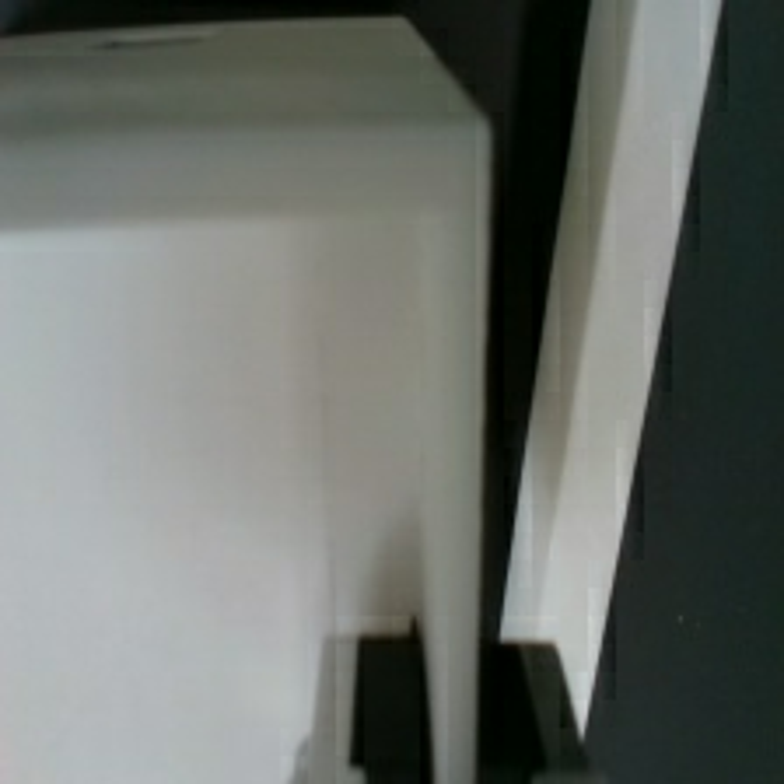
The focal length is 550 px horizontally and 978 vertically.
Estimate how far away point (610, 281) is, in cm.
14.9
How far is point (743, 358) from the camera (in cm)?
18.5
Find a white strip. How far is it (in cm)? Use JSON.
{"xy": [645, 64], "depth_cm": 13.7}
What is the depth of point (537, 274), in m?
0.174
